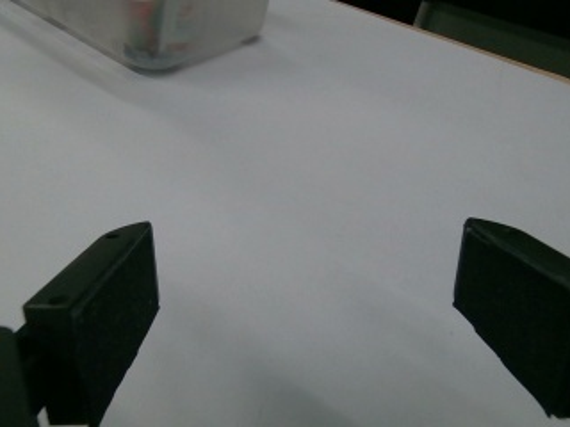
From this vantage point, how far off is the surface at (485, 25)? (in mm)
Somewhere near 1500 mm.
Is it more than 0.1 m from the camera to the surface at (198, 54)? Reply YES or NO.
YES
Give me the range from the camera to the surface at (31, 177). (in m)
Maybe 0.18 m.
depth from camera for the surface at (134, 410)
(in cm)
Depth: 12 cm.
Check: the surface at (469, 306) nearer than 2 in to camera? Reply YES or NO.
NO
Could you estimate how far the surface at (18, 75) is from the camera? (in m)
About 0.24 m.
